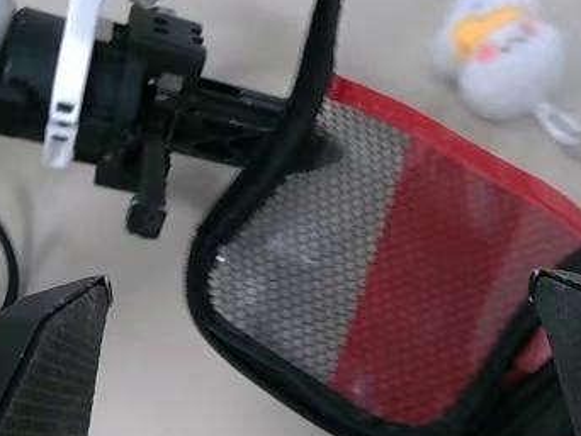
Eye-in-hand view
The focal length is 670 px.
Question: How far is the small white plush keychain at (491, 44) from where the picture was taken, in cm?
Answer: 30.6 cm

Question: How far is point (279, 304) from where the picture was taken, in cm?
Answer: 26.2 cm

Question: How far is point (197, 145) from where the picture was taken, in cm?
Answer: 26.4 cm

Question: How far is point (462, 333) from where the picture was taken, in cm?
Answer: 24.4 cm

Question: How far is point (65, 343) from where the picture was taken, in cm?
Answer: 8.3 cm

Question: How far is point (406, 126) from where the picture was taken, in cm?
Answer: 28.7 cm

